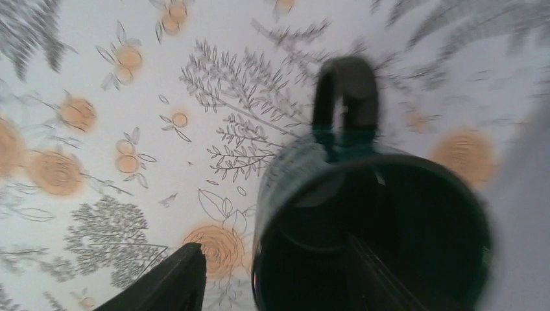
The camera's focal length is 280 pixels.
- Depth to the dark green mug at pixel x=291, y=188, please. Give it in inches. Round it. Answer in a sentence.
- The dark green mug at pixel x=291, y=188 lies at roughly 4 in from the camera.
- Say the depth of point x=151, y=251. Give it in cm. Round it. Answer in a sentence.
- The distance between the lens and point x=151, y=251 is 18 cm.
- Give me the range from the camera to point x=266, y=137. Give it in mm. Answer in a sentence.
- From the viewpoint of this photo, point x=266, y=137 is 169 mm away.
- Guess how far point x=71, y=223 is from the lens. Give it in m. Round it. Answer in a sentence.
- In this image, the depth of point x=71, y=223 is roughly 0.17 m.
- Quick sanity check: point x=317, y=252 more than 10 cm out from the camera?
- yep
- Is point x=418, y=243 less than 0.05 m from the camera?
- nope
